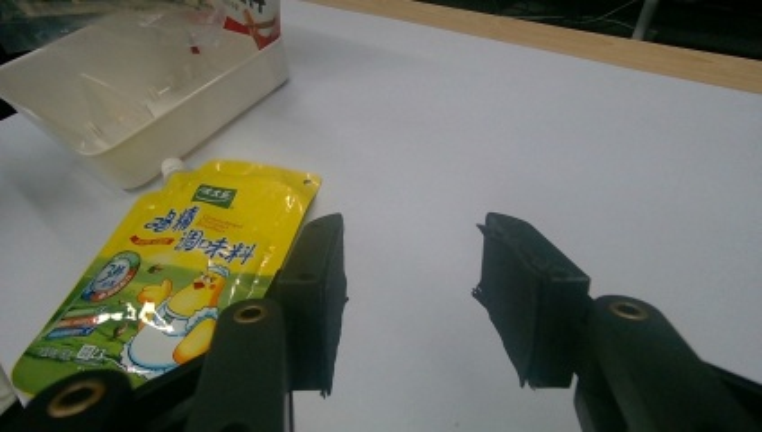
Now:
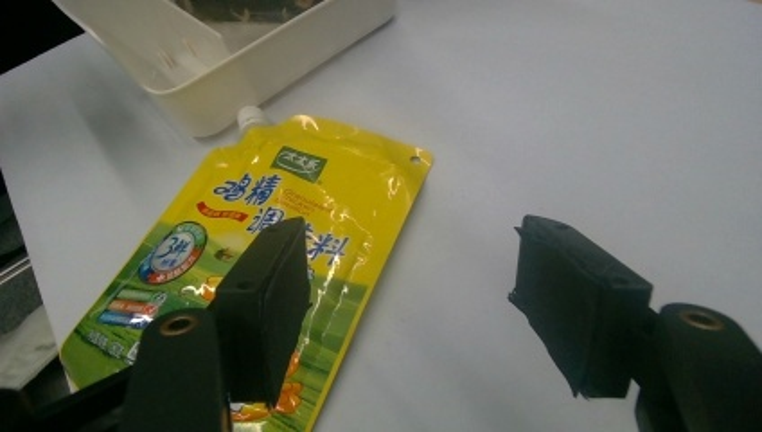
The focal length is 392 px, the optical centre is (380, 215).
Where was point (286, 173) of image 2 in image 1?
[204, 204]
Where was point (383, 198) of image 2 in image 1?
[283, 212]
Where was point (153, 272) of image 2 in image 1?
[95, 293]
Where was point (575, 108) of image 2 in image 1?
[424, 132]
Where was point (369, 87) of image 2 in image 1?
[270, 134]
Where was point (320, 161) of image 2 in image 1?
[232, 191]
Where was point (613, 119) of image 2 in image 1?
[450, 136]
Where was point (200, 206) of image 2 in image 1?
[133, 238]
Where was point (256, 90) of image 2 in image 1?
[175, 146]
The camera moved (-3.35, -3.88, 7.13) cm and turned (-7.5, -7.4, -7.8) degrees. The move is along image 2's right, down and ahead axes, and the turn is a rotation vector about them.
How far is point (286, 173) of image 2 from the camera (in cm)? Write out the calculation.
In image 1: (204, 204)
Lens distortion: small
With the camera's turn undone = (204, 204) rotated by (7.5, 7.4, 7.8) degrees = (266, 134)
Shift in y = 134 - 173 = -39 px
Pixels from centre = 134 - 215 = -81 px
Depth = (focal length × move down - pixels from centre × move ahead) / shift = (392 × (-3.88) - (-81) × 7.13) / (-39) = (-1520.96 - (-577.53)) / (-39) = -943.43 / (-39) = 24.2 cm
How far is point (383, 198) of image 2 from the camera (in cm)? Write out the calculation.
In image 1: (283, 212)
Lens distortion: small
With the camera's turn undone = (283, 212) rotated by (7.5, 7.4, 7.8) degrees = (339, 151)
Shift in y = 151 - 198 = -47 px
Pixels from centre = 151 - 215 = -64 px
Depth = (focal length × move down - pixels from centre × move ahead) / shift = (392 × (-3.88) - (-64) × 7.13) / (-47) = (-1520.96 - (-456.32)) / (-47) = -1064.64 / (-47) = 22.7 cm
